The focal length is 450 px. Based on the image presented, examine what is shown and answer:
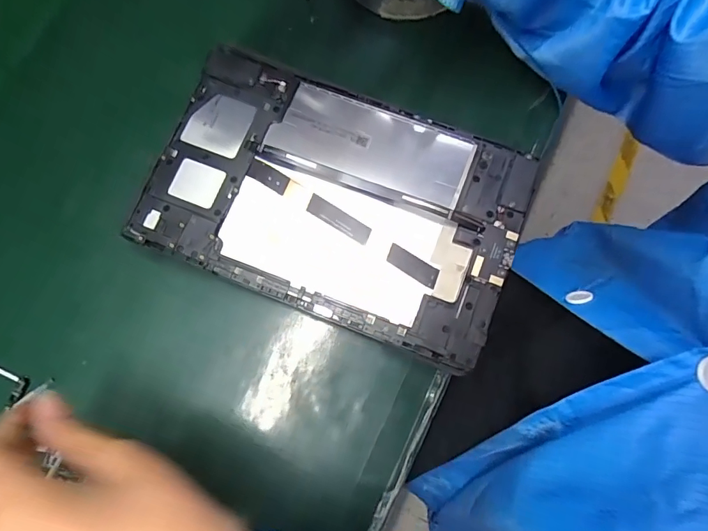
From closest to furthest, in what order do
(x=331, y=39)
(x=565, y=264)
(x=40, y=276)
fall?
(x=40, y=276) → (x=331, y=39) → (x=565, y=264)

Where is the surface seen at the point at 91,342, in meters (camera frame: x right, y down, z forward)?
(-0.176, 0.052, 0.305)

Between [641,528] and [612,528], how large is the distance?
1.4cm

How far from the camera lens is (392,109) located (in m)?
0.311

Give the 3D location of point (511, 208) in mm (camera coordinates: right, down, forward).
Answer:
(102, -37, 295)

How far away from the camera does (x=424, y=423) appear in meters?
0.295

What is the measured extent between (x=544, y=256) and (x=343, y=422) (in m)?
0.288

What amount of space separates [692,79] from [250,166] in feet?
0.932

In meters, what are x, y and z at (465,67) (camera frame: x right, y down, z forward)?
(0.089, -0.157, 0.361)

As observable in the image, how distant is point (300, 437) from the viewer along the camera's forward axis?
0.967ft

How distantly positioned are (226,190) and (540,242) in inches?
14.05

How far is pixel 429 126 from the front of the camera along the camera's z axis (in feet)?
1.021

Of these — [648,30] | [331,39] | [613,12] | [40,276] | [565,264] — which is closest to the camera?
[613,12]

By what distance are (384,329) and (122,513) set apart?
16.1cm

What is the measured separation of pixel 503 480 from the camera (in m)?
0.322

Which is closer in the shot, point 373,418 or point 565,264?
point 373,418

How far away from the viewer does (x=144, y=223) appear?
29.9 centimetres

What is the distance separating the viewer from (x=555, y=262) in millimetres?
448

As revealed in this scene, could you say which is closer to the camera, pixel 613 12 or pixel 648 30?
pixel 613 12

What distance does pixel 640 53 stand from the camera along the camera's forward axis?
11.93 inches

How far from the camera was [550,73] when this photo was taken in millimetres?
315

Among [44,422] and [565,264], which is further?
[565,264]

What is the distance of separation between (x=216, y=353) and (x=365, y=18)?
27.8cm
